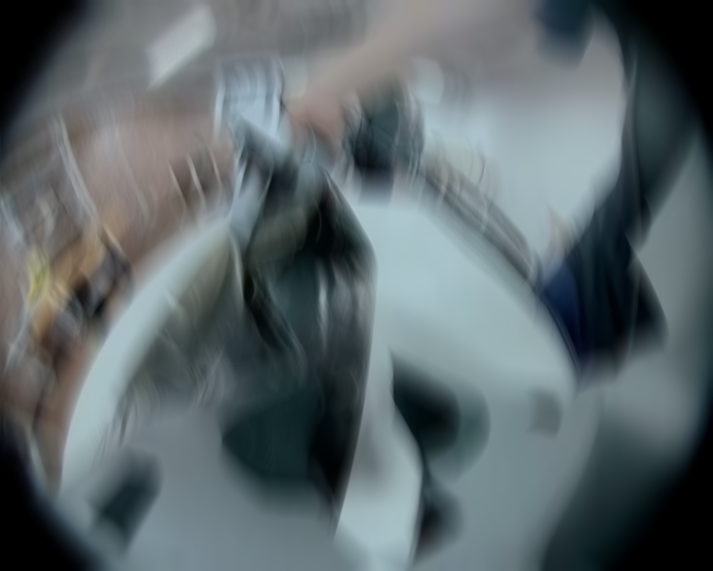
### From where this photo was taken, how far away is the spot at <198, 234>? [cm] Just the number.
23.6

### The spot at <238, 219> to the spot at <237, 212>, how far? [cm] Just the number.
0.8

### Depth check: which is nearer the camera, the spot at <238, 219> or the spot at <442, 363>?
spot at <442, 363>

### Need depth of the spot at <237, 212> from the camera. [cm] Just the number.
14.8

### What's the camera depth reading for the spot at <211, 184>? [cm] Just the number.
292.0

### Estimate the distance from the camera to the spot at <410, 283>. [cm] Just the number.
17.5

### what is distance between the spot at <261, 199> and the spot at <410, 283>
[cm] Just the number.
18.3

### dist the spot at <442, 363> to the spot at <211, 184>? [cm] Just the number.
501.3

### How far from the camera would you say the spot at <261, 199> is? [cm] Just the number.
15.4

